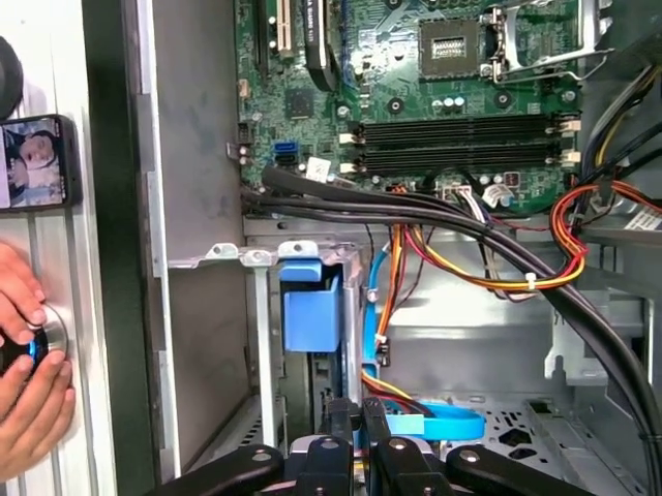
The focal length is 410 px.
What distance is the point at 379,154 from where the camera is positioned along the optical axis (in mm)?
297

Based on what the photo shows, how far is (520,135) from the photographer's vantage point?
28.2 centimetres

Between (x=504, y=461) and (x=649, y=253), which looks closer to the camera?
(x=504, y=461)

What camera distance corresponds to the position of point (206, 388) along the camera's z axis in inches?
9.99

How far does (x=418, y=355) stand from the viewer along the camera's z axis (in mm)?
327

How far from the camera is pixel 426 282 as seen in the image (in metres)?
0.323

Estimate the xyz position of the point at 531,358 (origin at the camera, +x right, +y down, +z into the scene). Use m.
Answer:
(0.154, 0.081, 0.313)

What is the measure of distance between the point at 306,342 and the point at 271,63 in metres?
0.229

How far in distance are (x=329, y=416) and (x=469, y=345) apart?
0.690 ft

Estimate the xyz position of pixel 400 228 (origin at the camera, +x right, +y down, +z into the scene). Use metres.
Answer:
(0.043, -0.015, 0.252)

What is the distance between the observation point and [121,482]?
0.577 feet

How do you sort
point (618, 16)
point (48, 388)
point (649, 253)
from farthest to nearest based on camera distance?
point (48, 388) → point (618, 16) → point (649, 253)

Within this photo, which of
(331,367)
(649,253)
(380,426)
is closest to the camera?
(380,426)

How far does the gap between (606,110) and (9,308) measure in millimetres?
486

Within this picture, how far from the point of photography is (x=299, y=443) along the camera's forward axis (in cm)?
11.7

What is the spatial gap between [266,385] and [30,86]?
36.4 cm

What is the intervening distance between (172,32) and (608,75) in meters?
0.285

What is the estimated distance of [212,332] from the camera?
27.1 centimetres

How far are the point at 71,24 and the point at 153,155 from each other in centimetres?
28.2

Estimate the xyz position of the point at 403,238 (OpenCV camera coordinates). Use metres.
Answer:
(0.045, -0.009, 0.252)

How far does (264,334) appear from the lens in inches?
7.14

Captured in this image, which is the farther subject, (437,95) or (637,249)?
(437,95)
